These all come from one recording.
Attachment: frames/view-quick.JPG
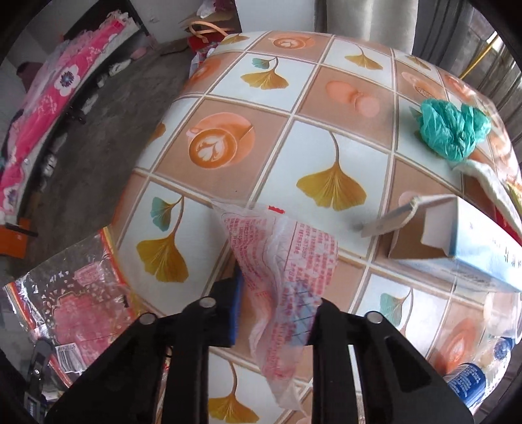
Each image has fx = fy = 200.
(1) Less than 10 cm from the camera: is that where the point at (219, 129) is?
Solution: no
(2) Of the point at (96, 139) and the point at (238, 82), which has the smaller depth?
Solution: the point at (238, 82)
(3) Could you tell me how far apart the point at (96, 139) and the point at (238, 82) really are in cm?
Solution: 133.1 cm
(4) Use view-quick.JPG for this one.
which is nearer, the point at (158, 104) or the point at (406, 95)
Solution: the point at (406, 95)
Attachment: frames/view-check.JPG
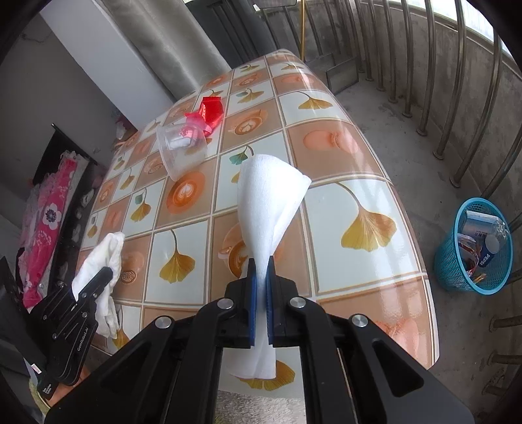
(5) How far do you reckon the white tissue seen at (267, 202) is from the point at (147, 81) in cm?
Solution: 100.6 cm
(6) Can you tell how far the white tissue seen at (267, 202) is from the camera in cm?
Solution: 12.1 cm
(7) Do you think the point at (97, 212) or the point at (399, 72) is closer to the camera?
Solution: the point at (97, 212)
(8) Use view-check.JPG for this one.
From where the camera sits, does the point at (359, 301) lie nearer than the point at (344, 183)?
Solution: yes
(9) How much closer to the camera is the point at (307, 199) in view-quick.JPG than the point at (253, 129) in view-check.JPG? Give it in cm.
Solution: 13.2 cm
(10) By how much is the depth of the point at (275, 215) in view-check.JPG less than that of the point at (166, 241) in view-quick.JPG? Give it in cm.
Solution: 2.3 cm
